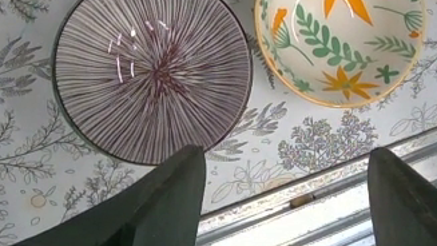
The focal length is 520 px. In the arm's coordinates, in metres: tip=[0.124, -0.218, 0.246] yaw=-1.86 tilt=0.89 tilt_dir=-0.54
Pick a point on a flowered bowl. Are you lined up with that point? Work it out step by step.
Flowered bowl: at (339, 32)
Spot straight below the gripper: (201, 116)
Error right in the image ≈ 0.108 m
Error up in the image ≈ 0.060 m
Image right, in the arm's axes = (cos(yaw), sin(yaw)) = (cos(-1.86), sin(-1.86)) = (-0.285, -0.958)
Image up, in the arm's axes = (-sin(yaw), cos(yaw)) = (0.958, -0.285)
Move = error right × image right + error up × image up = 0.108 × (-0.285, -0.958) + 0.060 × (0.958, -0.285) = (0.027, -0.121) m
Target = tip + move = (0.124, -0.218) + (0.027, -0.121) = (0.151, -0.339) m
Distance to move = √(0.027² + (-0.121)²) = 0.124 m
Lined up (within 0.02 m)? 0.124 ≥ 0.02, so no
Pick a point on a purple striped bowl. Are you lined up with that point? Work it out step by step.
Purple striped bowl: at (150, 87)
Spot straight below the gripper: (201, 116)
Error right in the image ≈ -0.031 m
Error up in the image ≈ 0.019 m
Image right, in the arm's axes = (cos(yaw), sin(yaw)) = (cos(-1.86), sin(-1.86)) = (-0.285, -0.958)
Image up, in the arm's axes = (-sin(yaw), cos(yaw)) = (0.958, -0.285)
Move = error right × image right + error up × image up = -0.031 × (-0.285, -0.958) + 0.019 × (0.958, -0.285) = (0.027, 0.024) m
Target = tip + move = (0.124, -0.218) + (0.027, 0.024) = (0.151, -0.194) m
Distance to move = √(0.027² + 0.024²) = 0.036 m
Lined up (within 0.02 m)? 0.036 ≥ 0.02, so no
